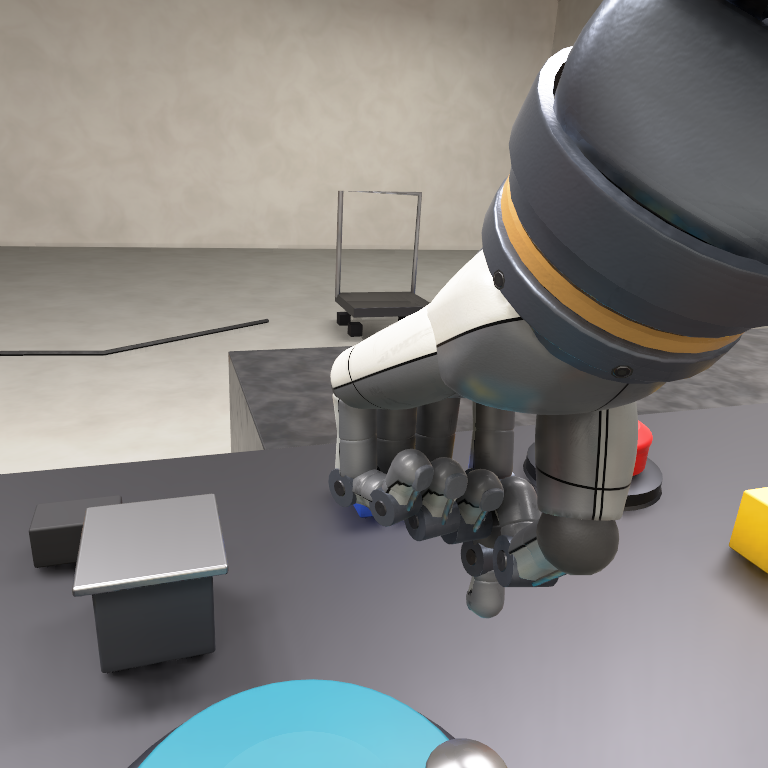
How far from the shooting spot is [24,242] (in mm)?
6718

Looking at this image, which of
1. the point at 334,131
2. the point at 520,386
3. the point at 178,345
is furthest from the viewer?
the point at 334,131

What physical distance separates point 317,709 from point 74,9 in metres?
7.605

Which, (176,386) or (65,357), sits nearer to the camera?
(176,386)

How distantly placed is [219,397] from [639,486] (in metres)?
2.697

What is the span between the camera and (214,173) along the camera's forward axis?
23.256ft

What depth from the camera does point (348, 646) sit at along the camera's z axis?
1.221 feet

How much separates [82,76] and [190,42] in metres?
1.132

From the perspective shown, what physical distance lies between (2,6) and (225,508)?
24.430 ft

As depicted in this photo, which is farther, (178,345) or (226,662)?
(178,345)

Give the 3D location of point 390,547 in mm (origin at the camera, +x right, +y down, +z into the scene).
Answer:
(5, 120, 468)

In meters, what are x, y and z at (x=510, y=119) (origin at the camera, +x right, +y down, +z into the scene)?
(1.582, -3.308, 7.985)

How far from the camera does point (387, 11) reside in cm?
709.9

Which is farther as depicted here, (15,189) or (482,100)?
(482,100)

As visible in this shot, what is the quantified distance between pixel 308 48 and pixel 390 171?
63.13 inches

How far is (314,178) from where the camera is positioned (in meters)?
7.456

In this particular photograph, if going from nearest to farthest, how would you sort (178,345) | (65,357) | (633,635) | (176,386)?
(633,635)
(176,386)
(65,357)
(178,345)

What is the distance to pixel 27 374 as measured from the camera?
319.2cm

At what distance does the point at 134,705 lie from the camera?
32.5cm

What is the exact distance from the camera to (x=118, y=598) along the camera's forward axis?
1.082 feet

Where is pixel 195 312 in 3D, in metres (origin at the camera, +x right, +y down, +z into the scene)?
(-1.340, -0.508, 4.537)

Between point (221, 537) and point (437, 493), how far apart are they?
202 millimetres

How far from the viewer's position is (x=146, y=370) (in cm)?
334.6
